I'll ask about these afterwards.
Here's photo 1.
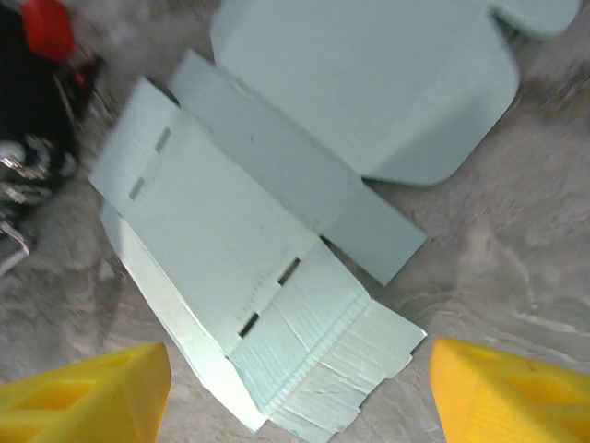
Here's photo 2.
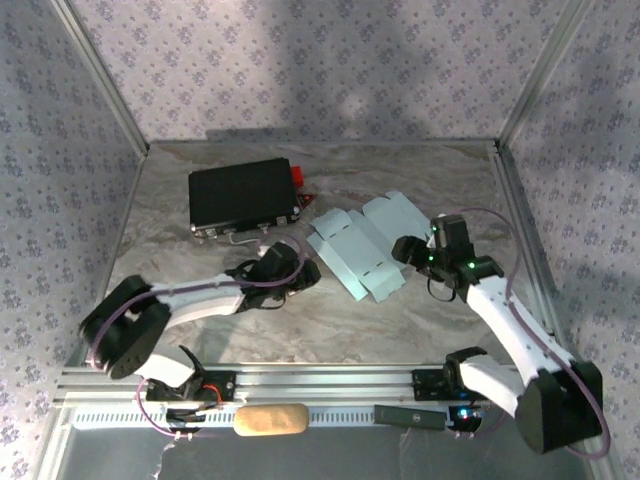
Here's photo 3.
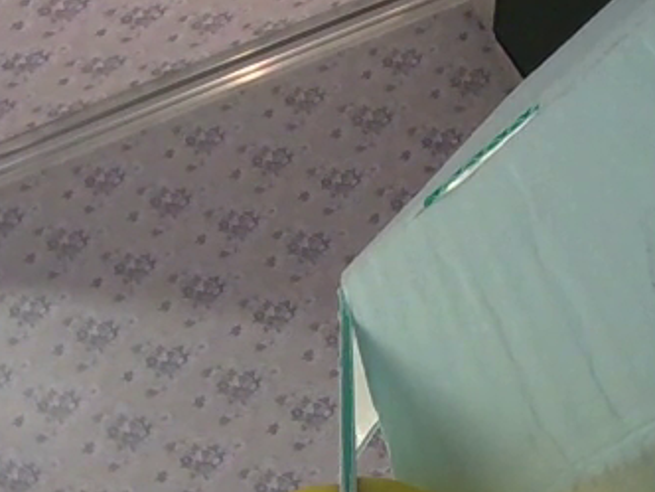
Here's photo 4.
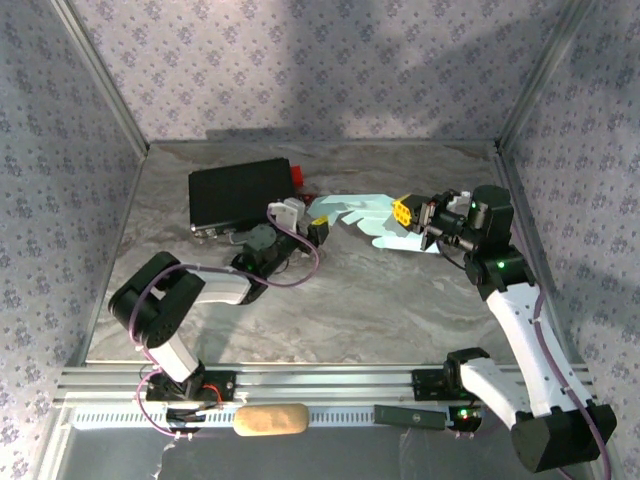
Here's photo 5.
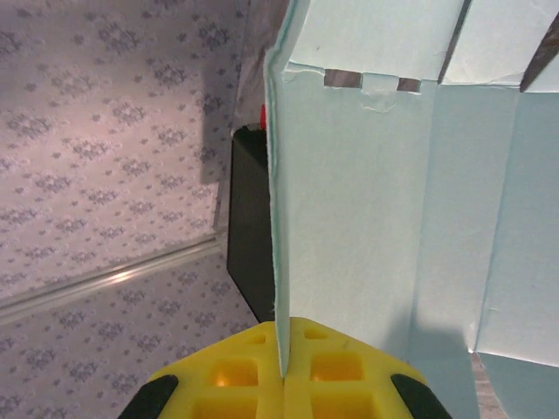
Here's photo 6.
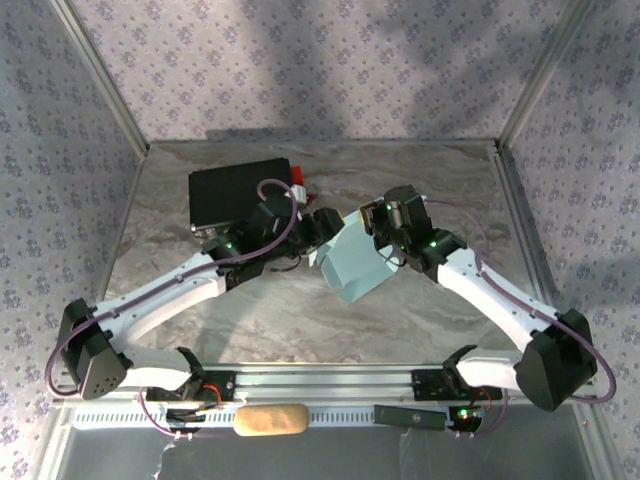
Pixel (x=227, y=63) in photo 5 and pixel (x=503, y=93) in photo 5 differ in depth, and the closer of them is pixel (x=503, y=93) in photo 5.
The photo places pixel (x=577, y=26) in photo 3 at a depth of 54 cm.
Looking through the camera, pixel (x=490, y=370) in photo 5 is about 16 cm away.
